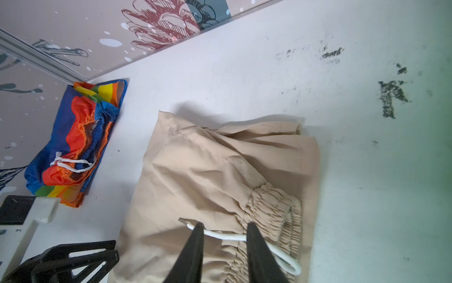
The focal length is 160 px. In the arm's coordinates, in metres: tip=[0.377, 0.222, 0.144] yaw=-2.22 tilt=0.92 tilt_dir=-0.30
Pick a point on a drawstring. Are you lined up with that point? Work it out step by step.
Drawstring: pixel (232, 237)
Going straight down, the gripper lands at: (255, 220)
Error right in the picture ≈ -0.030 m
Error up in the picture ≈ -0.017 m
Picture right, in the arm's axes = (cos(yaw), sin(yaw)) = (cos(-2.22), sin(-2.22)) = (-0.605, -0.797)
Picture up, in the arm's axes = (-sin(yaw), cos(yaw)) = (0.797, -0.605)
Move = error right * picture right + error up * picture up = -0.030 * (-0.605, -0.797) + (-0.017) * (0.797, -0.605) = (0.005, 0.034) m
Target = tip + move = (0.377, 0.222) + (0.005, 0.034) = (0.382, 0.256) m
Distance to move = sqrt(0.005^2 + 0.034^2) = 0.034 m
Lined up (within 0.02 m)? 0.034 >= 0.02, so no
